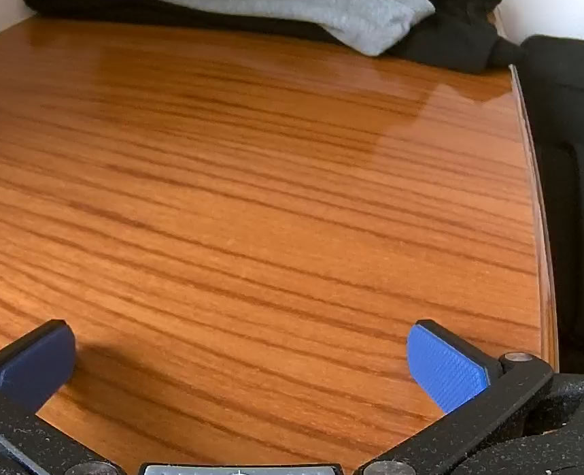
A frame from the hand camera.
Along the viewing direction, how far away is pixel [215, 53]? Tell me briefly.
The distance from the camera to pixel [215, 53] is 339 mm.

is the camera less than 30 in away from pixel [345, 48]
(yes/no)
Yes.

